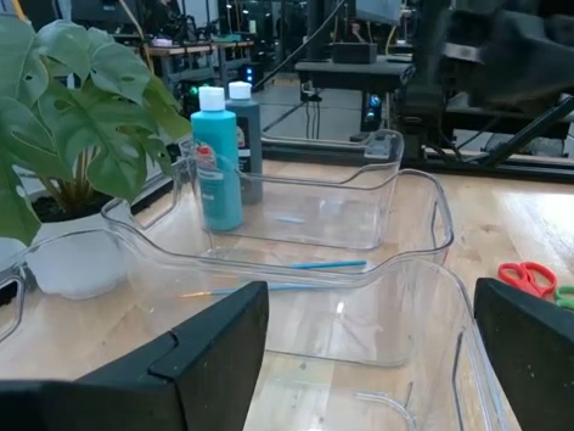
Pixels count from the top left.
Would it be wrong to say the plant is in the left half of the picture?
no

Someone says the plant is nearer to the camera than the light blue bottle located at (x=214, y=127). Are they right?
yes

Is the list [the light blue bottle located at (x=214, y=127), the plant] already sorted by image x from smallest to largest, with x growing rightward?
no

